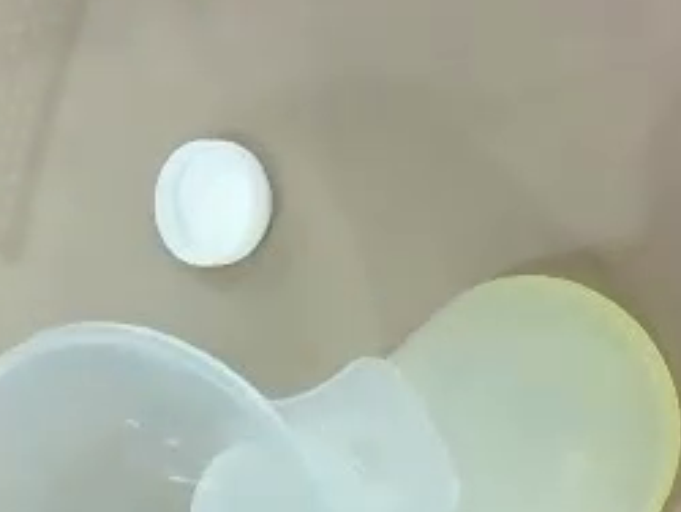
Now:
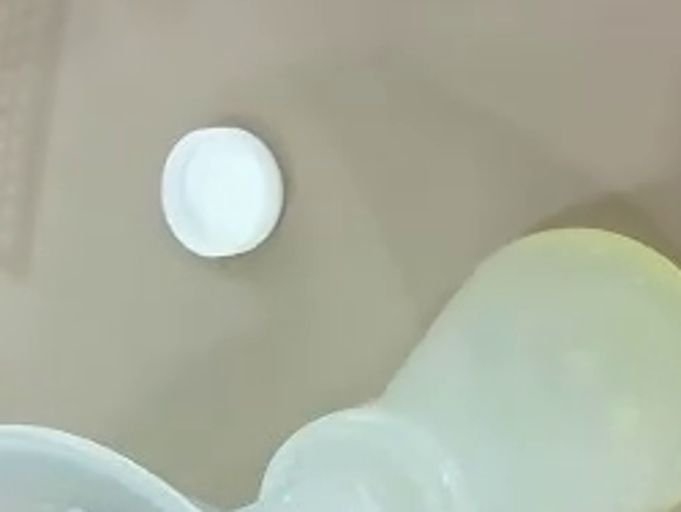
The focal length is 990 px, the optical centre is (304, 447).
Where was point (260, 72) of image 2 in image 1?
[261, 91]
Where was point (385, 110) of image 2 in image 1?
[376, 141]
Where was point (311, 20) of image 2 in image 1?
[316, 46]
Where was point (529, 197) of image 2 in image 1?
[504, 241]
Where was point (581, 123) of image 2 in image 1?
[562, 175]
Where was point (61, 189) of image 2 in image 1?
[60, 182]
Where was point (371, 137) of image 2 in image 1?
[360, 166]
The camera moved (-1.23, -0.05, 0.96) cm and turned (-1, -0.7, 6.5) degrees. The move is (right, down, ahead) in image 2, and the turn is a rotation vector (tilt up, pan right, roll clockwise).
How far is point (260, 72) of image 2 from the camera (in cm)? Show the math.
In image 1: (261, 91)
Lens distortion: too large to triangulate
Estimated depth ≈ 37.8 cm
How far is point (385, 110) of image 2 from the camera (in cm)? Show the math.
In image 1: (376, 141)
Lens distortion: too large to triangulate
Estimated depth ≈ 35.3 cm
